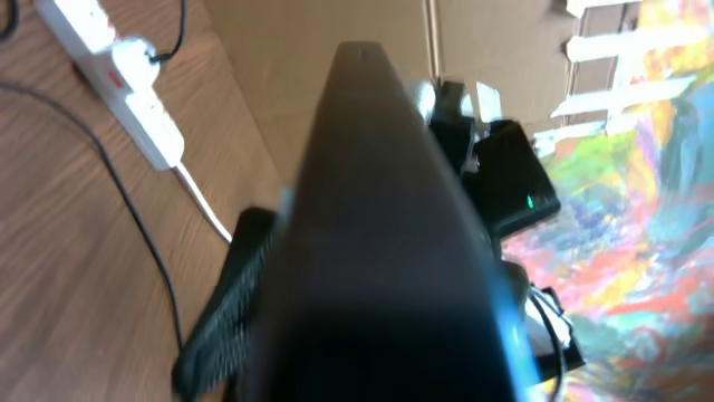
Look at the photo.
Work out how far pixel column 40, row 322 is from the camera's viewpoint. [mm] Format: JSON Answer: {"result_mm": 288}
Please tell me whether pixel column 652, row 200 or pixel column 227, row 28 is farther from the camera. Format: JSON Answer: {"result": "pixel column 652, row 200"}
Report the depth difference of pixel column 693, row 91 with respect to pixel column 156, row 66. [mm] Format: JSON Answer: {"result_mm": 464}
Along the viewing direction, how far away is pixel column 688, row 40 (mm)? Format: JSON Answer: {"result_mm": 792}
I want to know how far pixel column 474, row 34 is from the camera. [mm] Format: JSON Answer: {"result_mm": 758}
Tell me how far it is between pixel column 693, row 91 and pixel column 227, row 28. [mm] Format: JSON Answer: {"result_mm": 1091}
